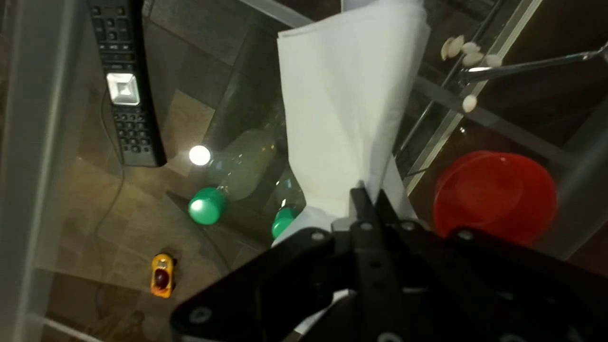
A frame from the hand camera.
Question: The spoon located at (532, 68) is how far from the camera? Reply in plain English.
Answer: Measured from the camera, the spoon located at (532, 68) is 0.375 m away.

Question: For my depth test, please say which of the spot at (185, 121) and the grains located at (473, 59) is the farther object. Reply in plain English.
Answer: Of the two, the spot at (185, 121) and the grains located at (473, 59), the farther is the spot at (185, 121).

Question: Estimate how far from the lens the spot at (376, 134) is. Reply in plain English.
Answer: The range from the camera to the spot at (376, 134) is 0.156 m.

